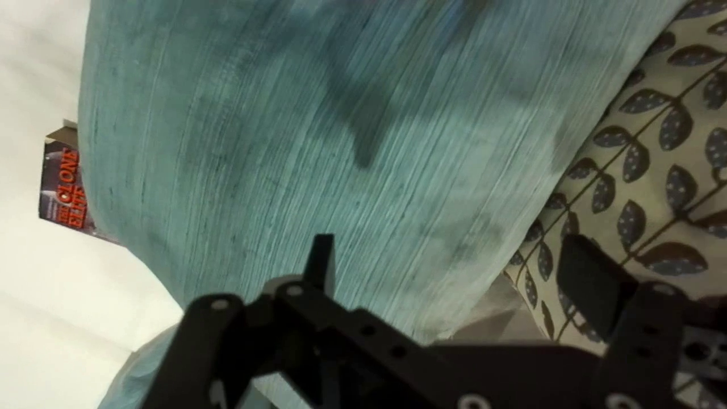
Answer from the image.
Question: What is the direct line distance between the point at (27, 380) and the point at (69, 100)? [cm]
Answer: 49.6 cm.

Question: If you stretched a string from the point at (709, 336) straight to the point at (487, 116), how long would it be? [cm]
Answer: 11.4 cm.

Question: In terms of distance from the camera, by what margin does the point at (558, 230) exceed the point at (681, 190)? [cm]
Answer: 4.0 cm.

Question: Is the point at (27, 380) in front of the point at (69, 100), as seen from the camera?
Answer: No.

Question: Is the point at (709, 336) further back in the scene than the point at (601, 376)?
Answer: Yes.

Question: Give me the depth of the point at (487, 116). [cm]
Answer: 18.7 cm.

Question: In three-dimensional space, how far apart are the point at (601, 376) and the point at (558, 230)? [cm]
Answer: 13.6 cm.

